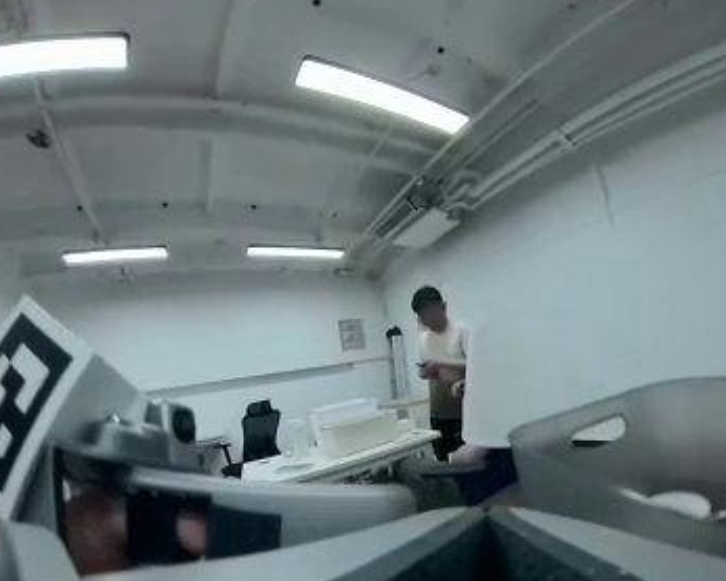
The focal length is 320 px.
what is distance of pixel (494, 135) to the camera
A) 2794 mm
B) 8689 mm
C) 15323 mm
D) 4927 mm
A) 2794 mm
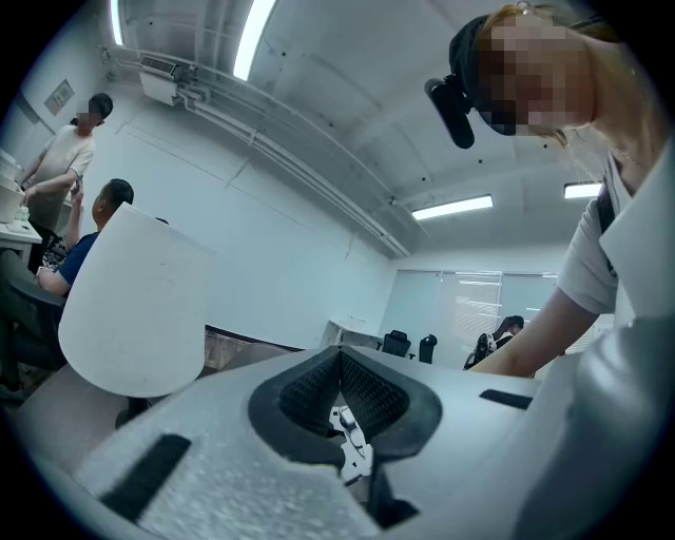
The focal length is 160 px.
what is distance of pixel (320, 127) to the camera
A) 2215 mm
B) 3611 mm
A) 2215 mm
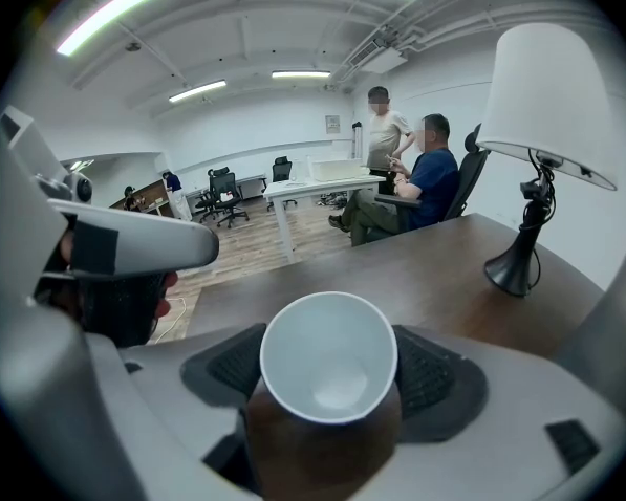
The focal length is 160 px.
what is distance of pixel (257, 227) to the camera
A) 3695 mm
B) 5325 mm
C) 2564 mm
C) 2564 mm
